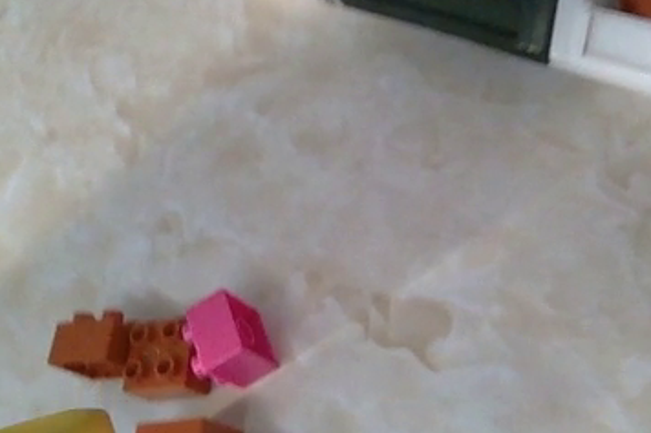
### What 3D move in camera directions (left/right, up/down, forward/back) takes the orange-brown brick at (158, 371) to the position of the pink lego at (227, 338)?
right 1.3 in, then up 0.7 in, then back 0.4 in

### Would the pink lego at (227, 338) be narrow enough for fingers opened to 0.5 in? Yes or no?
no

